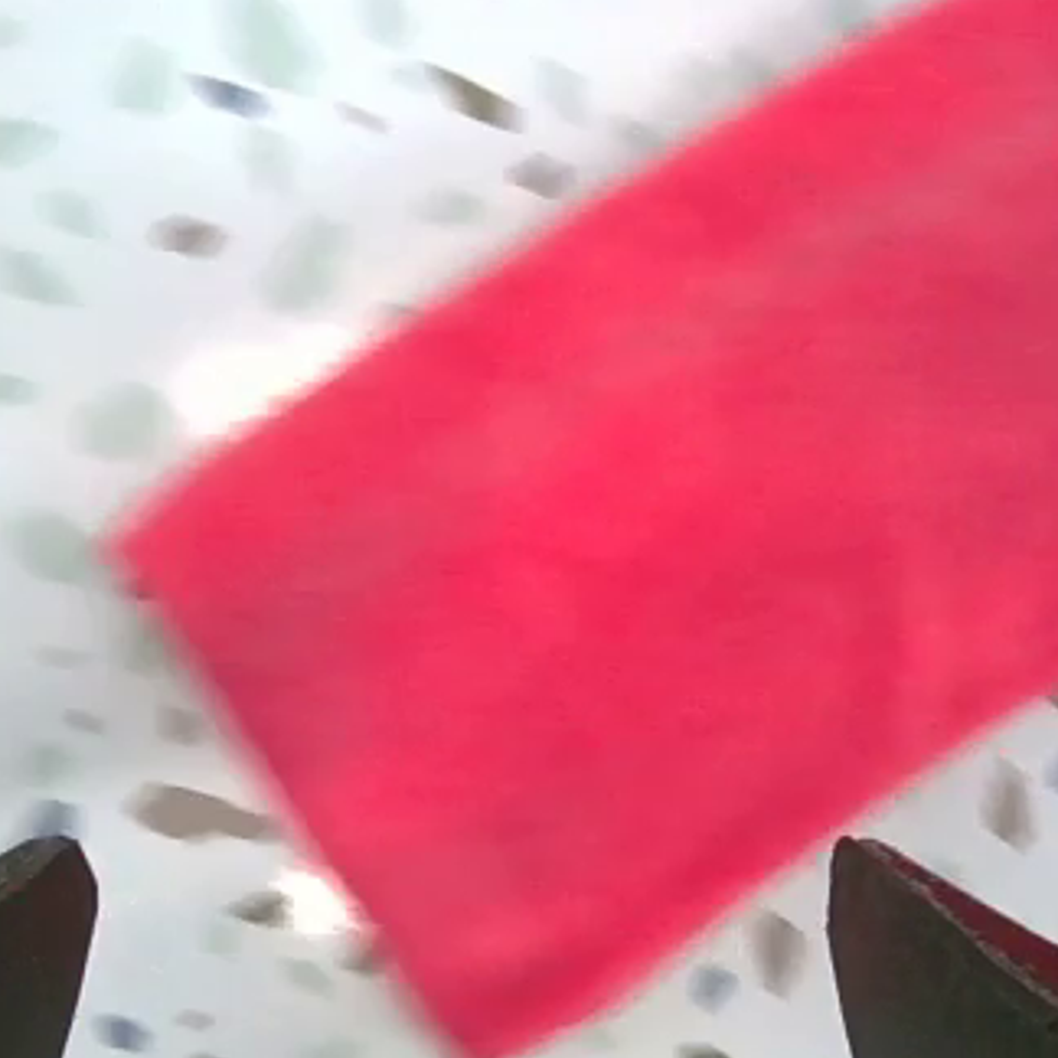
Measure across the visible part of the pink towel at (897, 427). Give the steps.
Actual size ≈ 15.4 cm
Endpoints: (742, 109), (1030, 699)
Size in pixels = √((1030 - 742)² + (699 - 109)²) = 657 px
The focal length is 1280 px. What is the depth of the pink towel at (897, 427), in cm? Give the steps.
Depth = focal length × actual size / size in pixels = 1280 × 15.4 / 657 = 30.0 cm
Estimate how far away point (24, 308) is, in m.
0.269
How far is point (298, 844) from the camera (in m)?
0.290
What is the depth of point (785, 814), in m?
0.301
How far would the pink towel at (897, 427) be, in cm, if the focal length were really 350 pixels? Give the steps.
Depth = focal length × actual size / size in pixels = 350 × 15.4 / 657 = 8.2 cm
